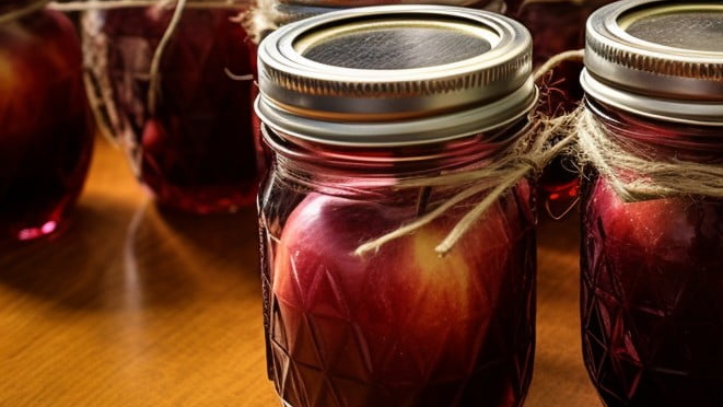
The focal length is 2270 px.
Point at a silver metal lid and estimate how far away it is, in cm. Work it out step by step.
Position in the image: (394, 74)
Edges: (259, 81), (529, 69)
Size in the image = sqrt((529 - 259)^2 + (81 - 69)^2) = 270 px
Real size: about 7.6 cm
Distance from the camera = focal length * real size / size in the image = 2270 * 7.6 / 270 = 63.9 cm
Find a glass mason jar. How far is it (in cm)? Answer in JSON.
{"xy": [407, 291], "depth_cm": 63.9}
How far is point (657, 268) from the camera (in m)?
0.654
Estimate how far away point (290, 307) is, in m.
0.649
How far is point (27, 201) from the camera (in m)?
0.786
